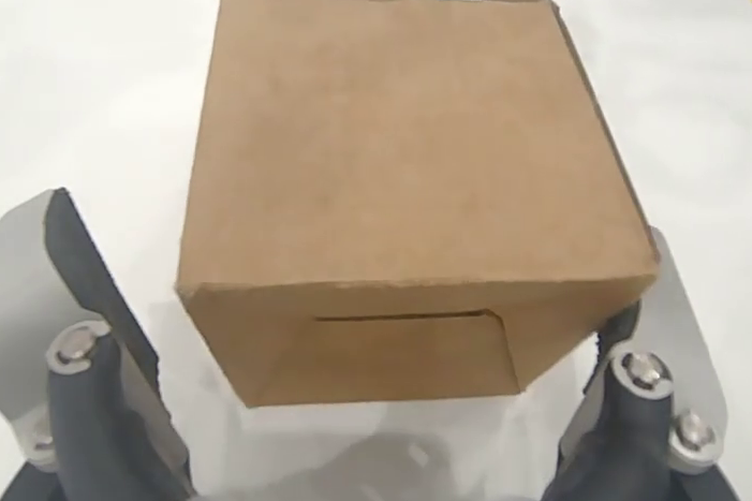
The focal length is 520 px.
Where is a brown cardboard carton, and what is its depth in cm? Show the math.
Position in the image: (412, 209)
Endpoints: (192, 174), (631, 188)
Size in the image = sqrt((631 - 192)^2 + (188 - 174)^2) = 439 px
Real size: about 8.3 cm
Distance from the camera = focal length * real size / size in the image = 520 * 8.3 / 439 = 9.8 cm
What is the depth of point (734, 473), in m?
0.143
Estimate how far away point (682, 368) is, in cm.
8.5
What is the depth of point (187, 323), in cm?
15.7
